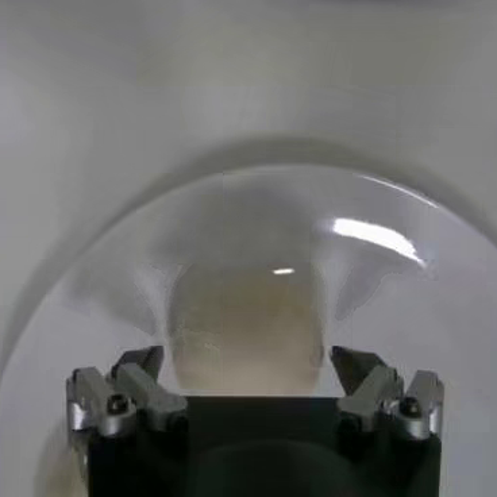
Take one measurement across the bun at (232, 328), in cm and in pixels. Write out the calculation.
Physical span ≈ 8.8 cm
Opposite edges: (168, 328), (323, 328)
Span in the image = 323 − 168 = 155 px
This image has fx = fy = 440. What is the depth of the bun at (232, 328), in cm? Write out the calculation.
Depth = focal length × physical span / span in the image = 440 × 8.8 / 155 = 25.0 cm
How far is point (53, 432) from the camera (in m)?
0.233
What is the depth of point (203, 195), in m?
0.232
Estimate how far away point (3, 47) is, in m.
0.250
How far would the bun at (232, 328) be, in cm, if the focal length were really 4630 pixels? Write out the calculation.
Depth = focal length × physical span / span in the image = 4630 × 8.8 / 155 = 262.9 cm
